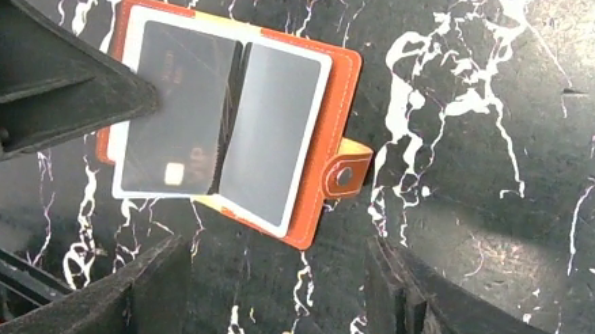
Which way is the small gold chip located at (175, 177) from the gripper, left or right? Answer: The answer is left.
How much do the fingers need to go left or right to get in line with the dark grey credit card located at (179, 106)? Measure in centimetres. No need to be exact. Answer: Roughly 5 cm left for the dark grey credit card located at (179, 106).
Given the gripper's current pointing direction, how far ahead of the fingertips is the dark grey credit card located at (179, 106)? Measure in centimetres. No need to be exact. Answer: I'd say 12 cm.
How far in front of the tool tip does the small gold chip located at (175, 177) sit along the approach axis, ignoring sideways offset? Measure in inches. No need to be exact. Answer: About 4 in, forward only.
